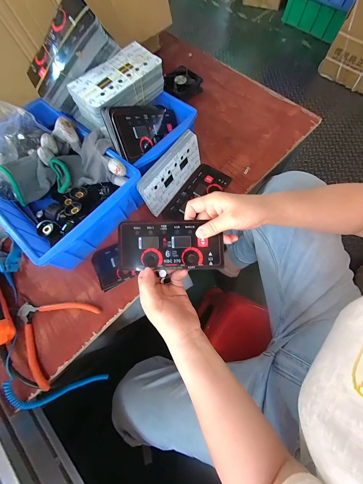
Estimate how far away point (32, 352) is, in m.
0.309
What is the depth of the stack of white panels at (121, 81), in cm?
34.8
